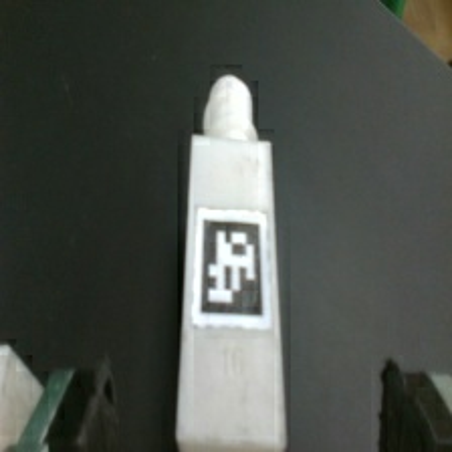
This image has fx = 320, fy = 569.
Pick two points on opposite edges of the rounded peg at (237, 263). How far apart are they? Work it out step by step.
True span: about 3.0 cm
Edges: (186, 263), (277, 263)
Span in the image = 277 - 186 = 91 px
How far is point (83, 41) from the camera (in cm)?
17.9
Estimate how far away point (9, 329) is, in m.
0.125
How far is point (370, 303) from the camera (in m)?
0.137
